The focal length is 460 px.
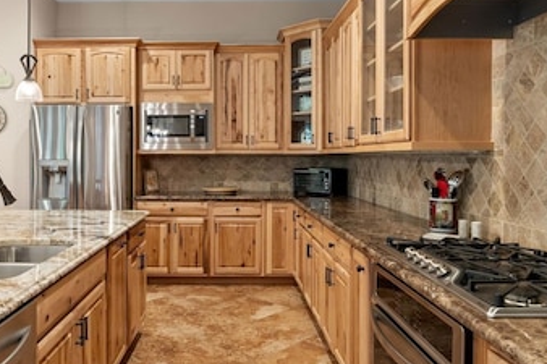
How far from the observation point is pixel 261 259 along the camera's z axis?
4.48m

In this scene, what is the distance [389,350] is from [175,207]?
3045mm

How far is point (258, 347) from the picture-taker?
3.09 metres

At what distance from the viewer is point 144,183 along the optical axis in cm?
485

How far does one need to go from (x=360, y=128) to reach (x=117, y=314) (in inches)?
73.9

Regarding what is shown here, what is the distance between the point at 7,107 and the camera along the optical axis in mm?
4244

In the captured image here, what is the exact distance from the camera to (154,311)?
370 centimetres

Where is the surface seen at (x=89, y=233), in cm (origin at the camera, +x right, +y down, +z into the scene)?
(-93, 26, 222)

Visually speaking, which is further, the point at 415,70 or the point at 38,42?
the point at 38,42

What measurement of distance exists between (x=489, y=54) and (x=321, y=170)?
2394 mm

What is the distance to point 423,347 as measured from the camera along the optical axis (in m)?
1.45

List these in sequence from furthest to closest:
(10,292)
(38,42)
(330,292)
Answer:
(38,42) > (330,292) > (10,292)

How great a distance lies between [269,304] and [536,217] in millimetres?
2464

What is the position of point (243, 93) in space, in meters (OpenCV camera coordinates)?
(-0.33, -0.92, 4.67)

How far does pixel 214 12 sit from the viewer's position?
4.99 m

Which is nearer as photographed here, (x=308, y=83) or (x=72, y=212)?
(x=72, y=212)

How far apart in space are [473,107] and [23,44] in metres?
4.03

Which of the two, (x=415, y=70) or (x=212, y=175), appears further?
(x=212, y=175)

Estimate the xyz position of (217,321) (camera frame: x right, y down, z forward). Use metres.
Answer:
(-0.45, 1.07, 3.53)

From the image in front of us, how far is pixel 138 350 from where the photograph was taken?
9.64 ft

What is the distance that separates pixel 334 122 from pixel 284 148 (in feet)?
2.85

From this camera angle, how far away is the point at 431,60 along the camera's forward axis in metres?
2.25

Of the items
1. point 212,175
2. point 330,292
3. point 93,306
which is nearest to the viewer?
point 93,306
